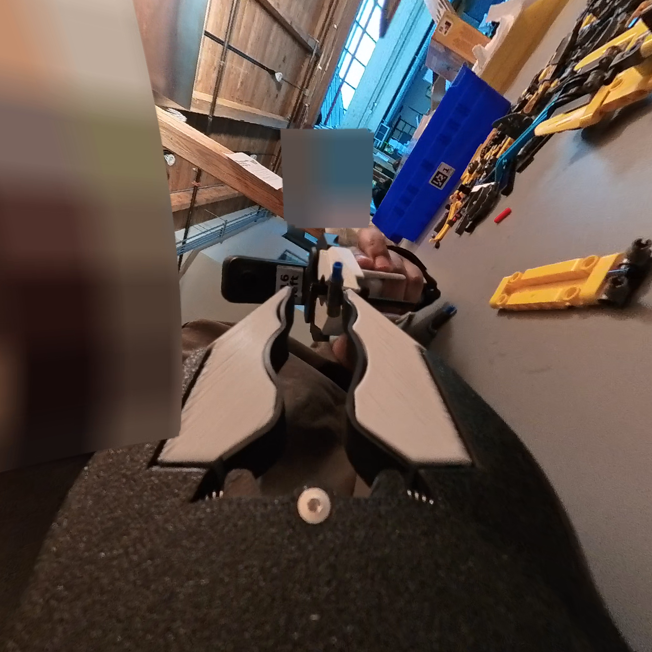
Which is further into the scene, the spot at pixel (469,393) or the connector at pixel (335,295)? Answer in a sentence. Between the spot at pixel (469,393) and the connector at pixel (335,295), the object deeper in the scene is the connector at pixel (335,295).
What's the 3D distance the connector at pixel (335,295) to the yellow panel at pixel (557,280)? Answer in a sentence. The estimated distance from the yellow panel at pixel (557,280) to the connector at pixel (335,295) is 4.5 inches.
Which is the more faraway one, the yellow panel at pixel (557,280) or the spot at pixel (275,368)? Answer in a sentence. Seen from the camera, of the yellow panel at pixel (557,280) and the spot at pixel (275,368) the further one is the yellow panel at pixel (557,280).
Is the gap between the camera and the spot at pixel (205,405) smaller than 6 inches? yes
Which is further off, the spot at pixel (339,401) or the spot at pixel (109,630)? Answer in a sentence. Given the spot at pixel (339,401) and the spot at pixel (109,630), the farther one from the lens is the spot at pixel (339,401).
